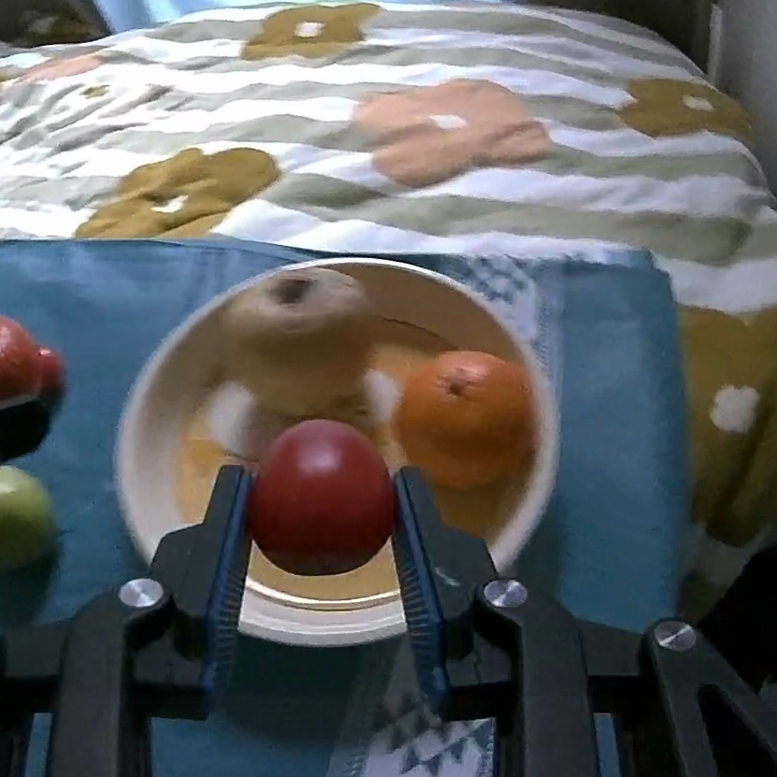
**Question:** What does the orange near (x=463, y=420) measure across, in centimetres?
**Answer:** 5.8 cm or so.

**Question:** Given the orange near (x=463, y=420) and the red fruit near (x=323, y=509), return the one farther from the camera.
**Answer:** It would be the orange.

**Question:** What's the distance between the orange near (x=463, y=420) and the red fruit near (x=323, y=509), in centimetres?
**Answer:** 12.9 cm or so.

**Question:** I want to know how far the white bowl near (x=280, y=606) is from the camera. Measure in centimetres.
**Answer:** About 22.2 cm.

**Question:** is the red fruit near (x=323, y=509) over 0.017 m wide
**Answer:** yes

